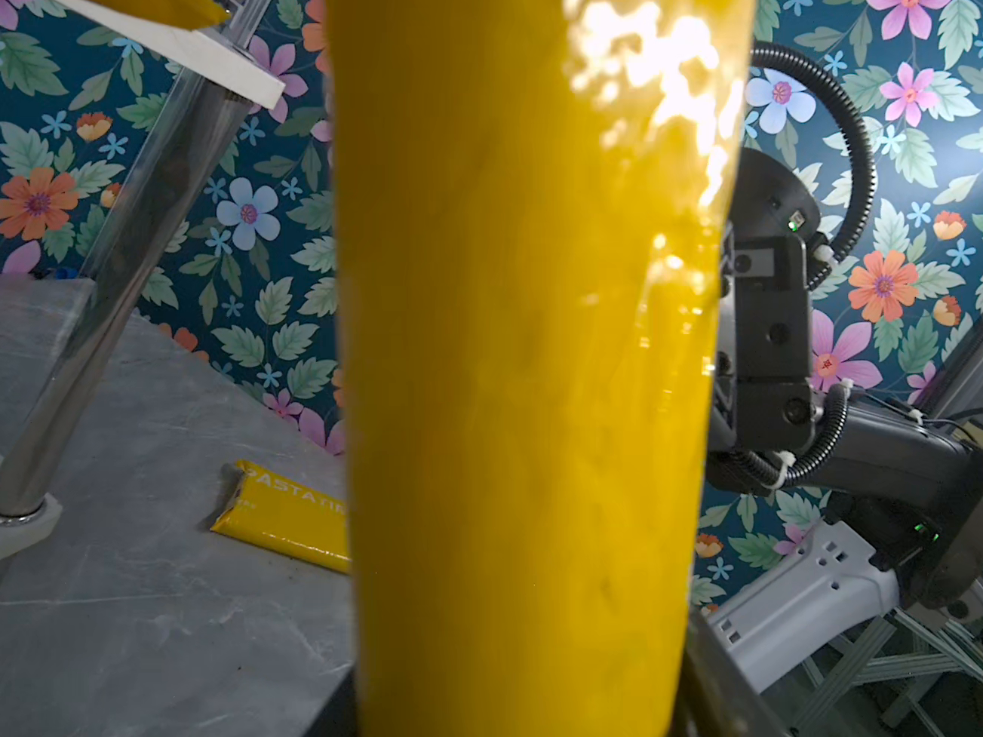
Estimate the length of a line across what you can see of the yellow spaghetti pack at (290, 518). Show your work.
Physical span ≈ 6.5 cm
Edge pixels: (279, 552), (301, 486)
Span in pixels = √((301 − 279)² + (552 − 486)²) = 70 px
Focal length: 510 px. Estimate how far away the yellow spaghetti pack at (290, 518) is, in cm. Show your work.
Depth = focal length × physical span / span in pixels = 510 × 6.5 / 70 = 47.4 cm
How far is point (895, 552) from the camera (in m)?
0.38
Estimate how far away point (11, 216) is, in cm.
55.6
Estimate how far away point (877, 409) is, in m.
0.34
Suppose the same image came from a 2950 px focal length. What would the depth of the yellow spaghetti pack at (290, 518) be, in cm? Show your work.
Depth = focal length × physical span / span in pixels = 2950 × 6.5 / 70 = 273.9 cm
